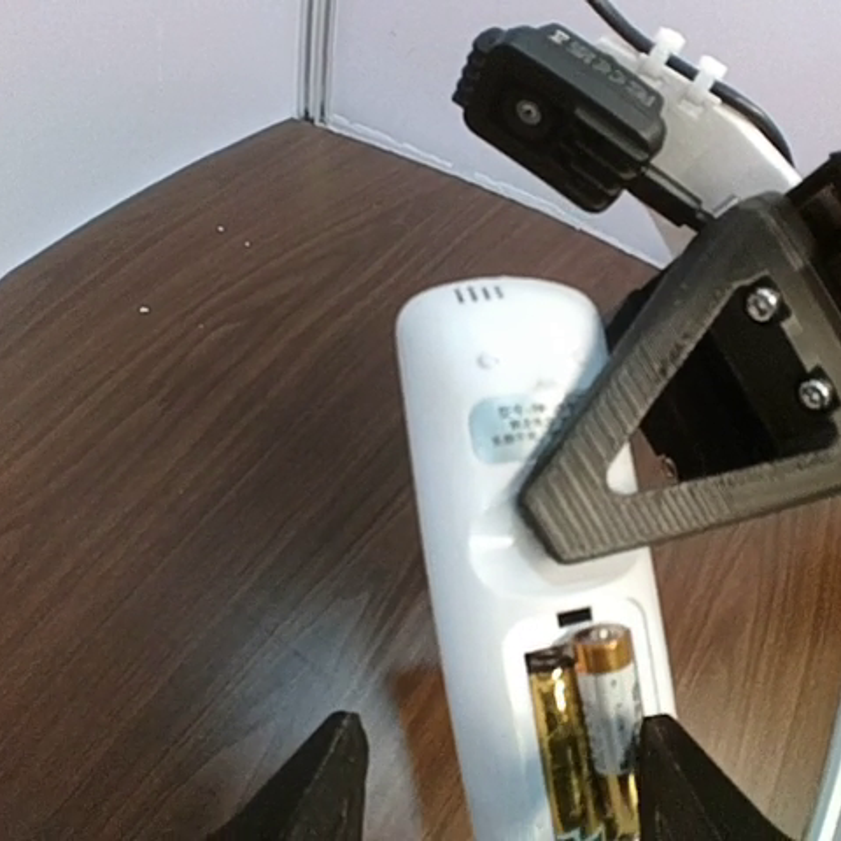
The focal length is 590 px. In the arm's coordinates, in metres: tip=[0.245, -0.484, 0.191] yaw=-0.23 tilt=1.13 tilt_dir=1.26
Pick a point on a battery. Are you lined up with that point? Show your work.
Battery: pixel (559, 722)
Going straight down, the gripper lands at: (498, 747)
Error right in the image ≈ 0.010 m
Error up in the image ≈ 0.004 m
Image right, in the arm's axes = (cos(yaw), sin(yaw)) = (cos(-0.23), sin(-0.23)) = (0.974, -0.228)
Image up, in the arm's axes = (-sin(yaw), cos(yaw)) = (0.228, 0.974)
Move = error right · image right + error up · image up = 0.010 · (0.974, -0.228) + 0.004 · (0.228, 0.974) = (0.011, 0.002) m
Target = tip + move = (0.245, -0.484) + (0.011, 0.002) = (0.256, -0.482) m
Length of the move = √(0.011² + 0.002²) = 0.011 m
Lined up (within 0.02 m)? 0.011 < 0.02, so yes
